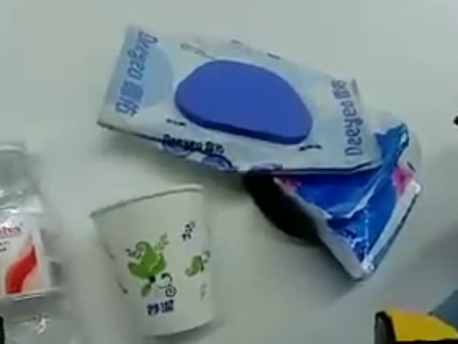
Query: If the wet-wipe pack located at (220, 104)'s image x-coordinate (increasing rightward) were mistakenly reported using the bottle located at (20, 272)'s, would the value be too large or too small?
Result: Too small
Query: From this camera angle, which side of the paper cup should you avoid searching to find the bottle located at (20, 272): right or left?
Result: Right
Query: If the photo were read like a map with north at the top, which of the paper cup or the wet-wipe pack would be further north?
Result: The wet-wipe pack
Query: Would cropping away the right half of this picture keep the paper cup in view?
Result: Yes
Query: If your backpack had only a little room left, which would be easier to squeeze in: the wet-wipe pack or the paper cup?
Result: The paper cup
